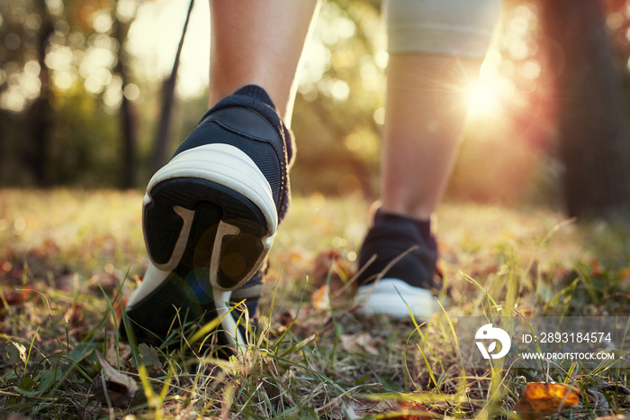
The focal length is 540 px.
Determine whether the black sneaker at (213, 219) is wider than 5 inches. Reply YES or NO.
NO

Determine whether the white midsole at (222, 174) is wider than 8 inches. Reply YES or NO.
NO

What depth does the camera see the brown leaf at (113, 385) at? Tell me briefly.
14.6 inches.

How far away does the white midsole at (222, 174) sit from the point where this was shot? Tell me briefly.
It's roughly 14.2 inches from the lens.

